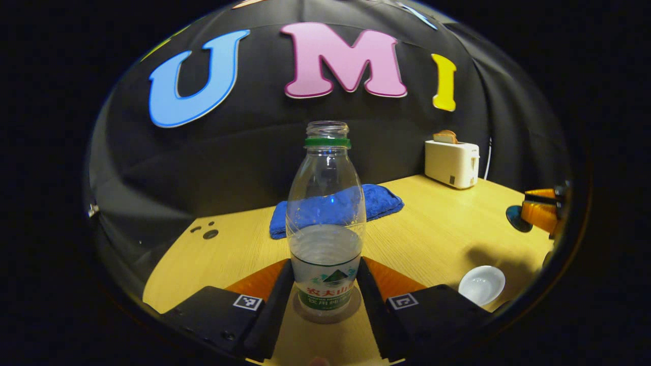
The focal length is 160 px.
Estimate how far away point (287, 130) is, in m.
0.38
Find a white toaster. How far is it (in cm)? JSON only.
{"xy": [450, 158], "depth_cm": 41.7}
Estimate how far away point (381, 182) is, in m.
0.55
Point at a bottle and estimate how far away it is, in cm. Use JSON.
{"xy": [326, 206], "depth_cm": 9.6}
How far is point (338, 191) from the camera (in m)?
0.10
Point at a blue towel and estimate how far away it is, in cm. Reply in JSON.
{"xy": [385, 204], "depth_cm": 37.2}
